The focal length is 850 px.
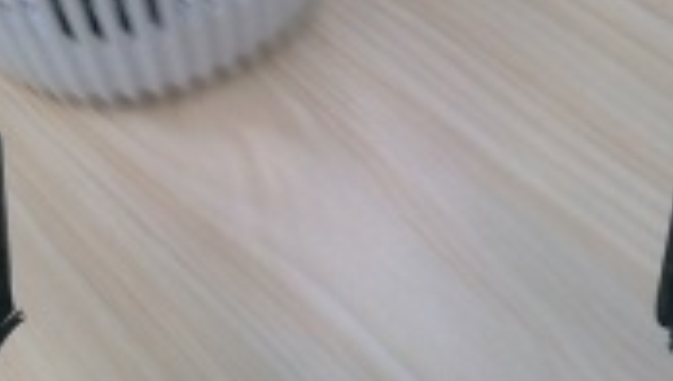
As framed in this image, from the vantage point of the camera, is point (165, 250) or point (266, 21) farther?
point (266, 21)

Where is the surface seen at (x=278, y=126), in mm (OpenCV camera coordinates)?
(-17, -19, 242)

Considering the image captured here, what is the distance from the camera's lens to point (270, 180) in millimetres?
232

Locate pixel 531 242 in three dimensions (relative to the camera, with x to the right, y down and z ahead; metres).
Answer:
(0.048, 0.013, 0.221)

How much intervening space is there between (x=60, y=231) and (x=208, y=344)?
0.053 m

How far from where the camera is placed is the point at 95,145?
23.8 centimetres

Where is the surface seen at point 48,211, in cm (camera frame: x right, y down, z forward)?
(-7.9, 0.6, 22.6)

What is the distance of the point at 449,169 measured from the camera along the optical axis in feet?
0.767

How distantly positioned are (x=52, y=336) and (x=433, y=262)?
0.316ft

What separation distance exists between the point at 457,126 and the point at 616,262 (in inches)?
2.17

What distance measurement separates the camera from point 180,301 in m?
0.211

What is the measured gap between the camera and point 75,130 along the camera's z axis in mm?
241

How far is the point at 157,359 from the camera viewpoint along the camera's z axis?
20.3 centimetres

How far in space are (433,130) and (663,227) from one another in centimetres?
6.3

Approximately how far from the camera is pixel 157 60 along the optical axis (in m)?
0.229

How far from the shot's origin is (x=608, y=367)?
20.3 centimetres

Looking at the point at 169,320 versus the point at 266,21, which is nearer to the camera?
the point at 169,320

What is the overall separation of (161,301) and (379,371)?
0.056 meters

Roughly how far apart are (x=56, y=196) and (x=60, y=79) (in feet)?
0.110

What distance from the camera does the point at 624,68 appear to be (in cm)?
25.3
